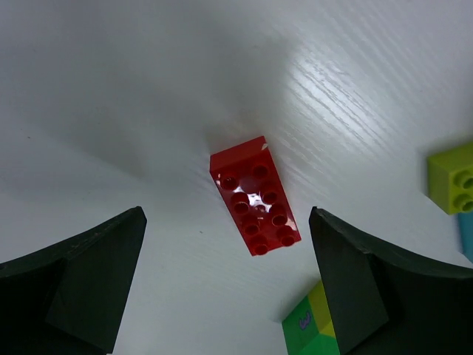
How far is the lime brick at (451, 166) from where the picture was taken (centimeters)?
15.7cm
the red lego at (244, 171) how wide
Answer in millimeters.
30mm
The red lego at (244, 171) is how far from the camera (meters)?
0.143m
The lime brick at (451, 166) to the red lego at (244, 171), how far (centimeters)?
11.5cm
